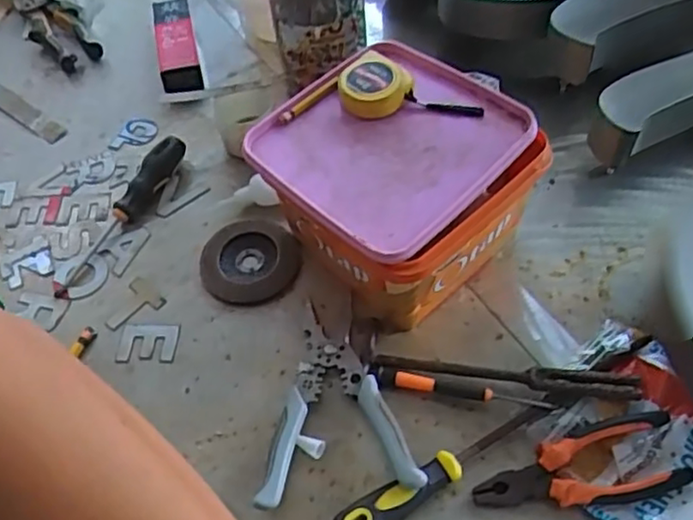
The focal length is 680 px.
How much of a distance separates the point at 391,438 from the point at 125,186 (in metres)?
0.396

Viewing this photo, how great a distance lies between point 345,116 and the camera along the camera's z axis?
59.3 centimetres

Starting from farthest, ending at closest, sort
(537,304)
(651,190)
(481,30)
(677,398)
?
(481,30)
(651,190)
(537,304)
(677,398)

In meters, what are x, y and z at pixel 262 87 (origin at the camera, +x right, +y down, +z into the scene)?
(-0.092, -0.189, 0.744)

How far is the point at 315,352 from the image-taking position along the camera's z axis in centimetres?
58.9

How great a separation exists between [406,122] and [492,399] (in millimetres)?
246

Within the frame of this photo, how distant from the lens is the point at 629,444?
0.521 metres

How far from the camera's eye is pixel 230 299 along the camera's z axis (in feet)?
2.105

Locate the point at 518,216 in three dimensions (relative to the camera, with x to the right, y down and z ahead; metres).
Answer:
(0.160, -0.040, 0.631)

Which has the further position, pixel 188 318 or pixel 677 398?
pixel 188 318

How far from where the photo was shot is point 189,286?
647mm

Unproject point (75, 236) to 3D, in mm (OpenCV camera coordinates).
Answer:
(-283, -25, 706)

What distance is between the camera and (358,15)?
731 mm

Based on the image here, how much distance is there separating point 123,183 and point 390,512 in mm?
442

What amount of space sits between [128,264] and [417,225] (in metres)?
0.313

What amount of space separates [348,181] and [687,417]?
32.3 cm

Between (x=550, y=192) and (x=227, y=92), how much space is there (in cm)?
35.5

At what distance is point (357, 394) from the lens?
562 mm

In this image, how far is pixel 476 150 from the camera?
55.6cm

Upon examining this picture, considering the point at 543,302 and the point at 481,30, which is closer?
the point at 543,302

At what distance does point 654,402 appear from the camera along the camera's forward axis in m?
0.532

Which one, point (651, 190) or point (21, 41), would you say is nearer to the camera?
point (651, 190)

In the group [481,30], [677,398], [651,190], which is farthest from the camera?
[481,30]
